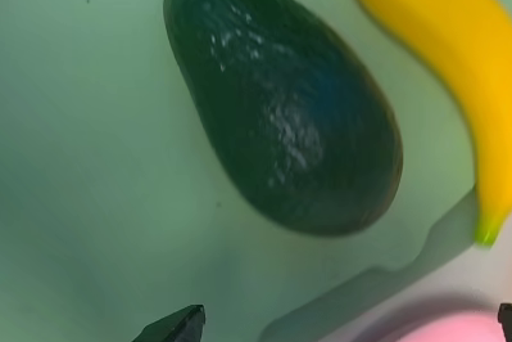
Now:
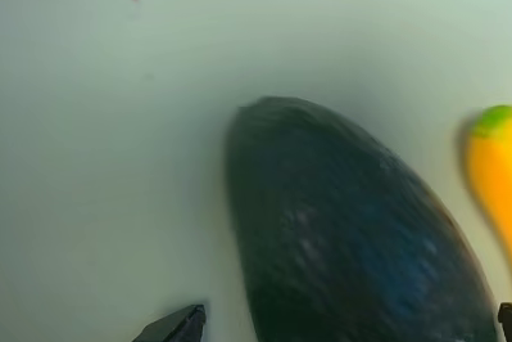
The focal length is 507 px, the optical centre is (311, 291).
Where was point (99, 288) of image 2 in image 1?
[131, 179]
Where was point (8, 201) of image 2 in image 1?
[51, 131]
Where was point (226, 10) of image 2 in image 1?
out of view
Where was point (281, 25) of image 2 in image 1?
out of view
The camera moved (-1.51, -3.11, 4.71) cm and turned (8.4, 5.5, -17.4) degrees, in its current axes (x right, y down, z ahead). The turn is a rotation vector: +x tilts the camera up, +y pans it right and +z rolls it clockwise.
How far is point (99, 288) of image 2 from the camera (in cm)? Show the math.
Match in image 1: (131, 179)
Lens distortion: small
Without the rotation = (131, 179) rotated by (-8.4, -5.5, 17.4) degrees = (113, 195)
Parallax in y = 195 - 288 = -93 px
Pixels from centre = 195 - 291 = -96 px
Depth = (focal length · move down - pixels from centre · move ahead) / parallax = (507 · (-3.11) - (-96) · 4.71) / (-93) = (-1576.77 - (-452.16)) / (-93) = -1124.61 / (-93) = 12.1 cm
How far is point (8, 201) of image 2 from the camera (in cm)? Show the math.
Match in image 1: (51, 131)
Lens distortion: small
Without the rotation = (51, 131) rotated by (-8.4, -5.5, 17.4) degrees = (51, 126)
Parallax in y = 126 - 201 = -75 px
Pixels from centre = 126 - 291 = -165 px
Depth = (focal length · move down - pixels from centre · move ahead) / parallax = (507 · (-3.11) - (-165) · 4.71) / (-75) = (-1576.77 - (-777.15)) / (-75) = -799.62 / (-75) = 10.7 cm
